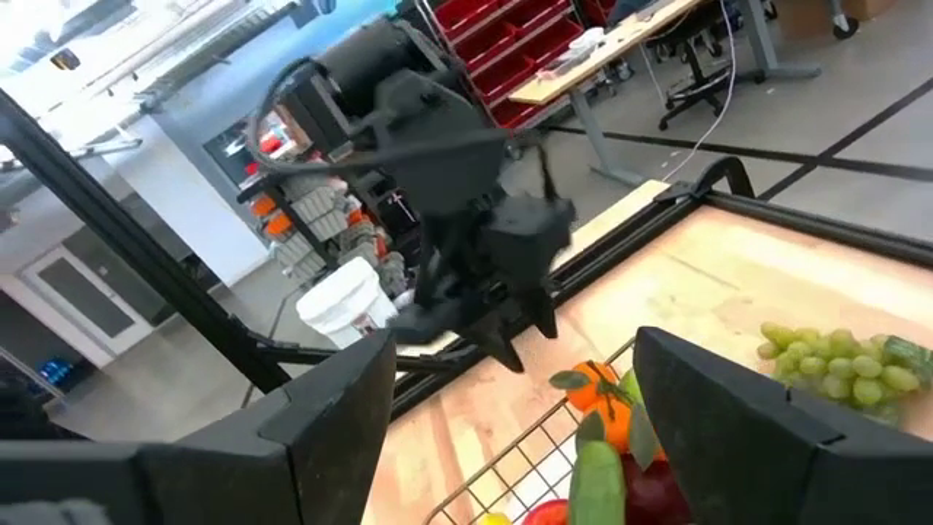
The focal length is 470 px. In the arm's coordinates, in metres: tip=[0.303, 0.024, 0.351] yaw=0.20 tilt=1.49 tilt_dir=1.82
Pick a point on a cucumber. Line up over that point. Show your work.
Cucumber: pixel (598, 480)
Where the gripper would land: below the picture
Offset right in the picture ~ -0.043 m
Offset up in the picture ~ 0.120 m
Picture right, in the arm's axes = (cos(yaw), sin(yaw)) = (cos(0.20), sin(0.20)) = (0.980, 0.199)
Picture up, in the arm's axes = (-sin(yaw), cos(yaw)) = (-0.199, 0.980)
Move = offset right * picture right + offset up * picture up = -0.043 * (0.980, 0.199) + 0.120 * (-0.199, 0.980) = (-0.066, 0.109) m
New position = tip + move = (0.303, 0.024) + (-0.066, 0.109) = (0.237, 0.133) m
Distance to move = sqrt((-0.066)**2 + 0.109**2) = 0.127 m
Lined up already (within 0.02 m)? 0.127 >= 0.02, so no
